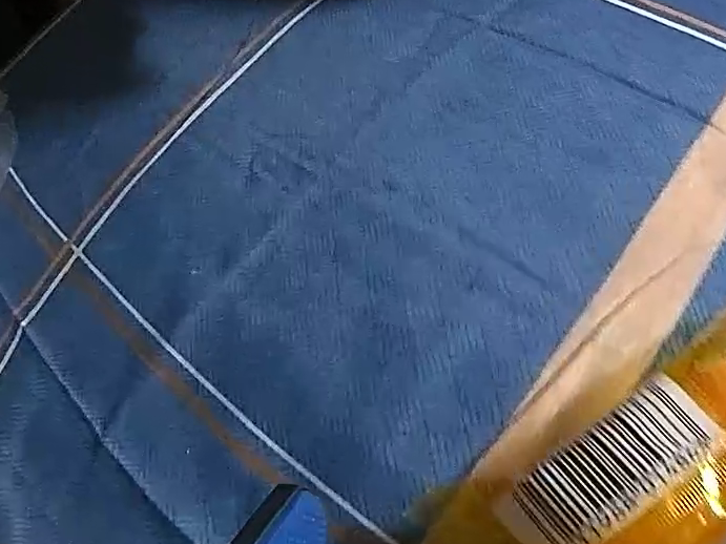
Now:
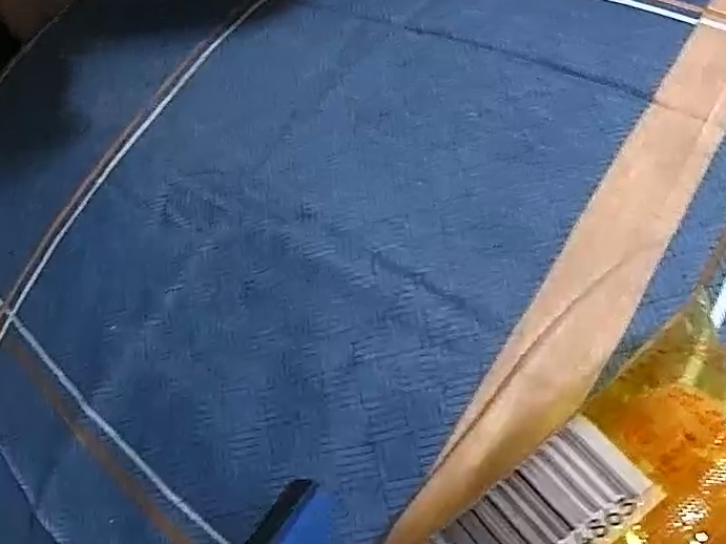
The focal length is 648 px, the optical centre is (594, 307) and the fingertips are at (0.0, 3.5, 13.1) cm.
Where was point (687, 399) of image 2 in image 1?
out of view
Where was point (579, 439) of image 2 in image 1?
[662, 391]
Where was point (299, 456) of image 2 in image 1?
[386, 400]
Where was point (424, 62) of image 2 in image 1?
[504, 61]
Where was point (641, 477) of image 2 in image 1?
[712, 424]
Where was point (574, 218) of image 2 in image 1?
[640, 217]
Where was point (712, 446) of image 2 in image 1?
out of view
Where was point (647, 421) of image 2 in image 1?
[713, 383]
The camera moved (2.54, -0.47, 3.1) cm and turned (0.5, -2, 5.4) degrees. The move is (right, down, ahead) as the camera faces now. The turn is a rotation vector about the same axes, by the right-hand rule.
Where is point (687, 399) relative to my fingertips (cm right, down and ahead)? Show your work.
Same point in image 1: out of view, so can't triangulate
Depth ≈ 11.7 cm
Right of the camera = (x - centre x) * depth / focal length = (687 - 594) * 11.7 / 648 = 1.7 cm
Down from the camera = (y - centre y) * depth / focal length = (399 - 307) * 11.7 / 648 = 1.7 cm
Offset = (right, down, depth) - fingertips = (1.7, 1.7, 11.7) - (0.0, 3.5, 13.1) = (1.7, -1.8, -1.4) cm
If I closed now, would that point be between the fingertips? no
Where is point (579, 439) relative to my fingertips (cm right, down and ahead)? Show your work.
Same point in image 1: (662, 391)
Lens distortion: small
Without the rotation = (662, 391) rotated by (-0.5, 2, -5.4) degrees = (693, 389)
Disparity in x = 693 - 579 = 114 px
Pixels from centre = 693 - 594 = 99 px
Depth = (focal length * move right - pixels from centre * move ahead) / disparity = (648 * 2.54 - 99 * 3.1) / 114 = (1645.92 - 306.9) / 114 = 1339.02 / 114 = 11.7 cm
Right of the camera = (x - centre x) * depth / focal length = (579 - 594) * 11.7 / 648 = -0.3 cm
Down from the camera = (y - centre y) * depth / focal length = (439 - 307) * 11.7 / 648 = 2.4 cm
Offset = (right, down, depth) - fingertips = (-0.3, 2.4, 11.7) - (0.0, 3.5, 13.1) = (-0.3, -1.1, -1.4) cm
If I closed now, would that point be between the fingertips? maybe
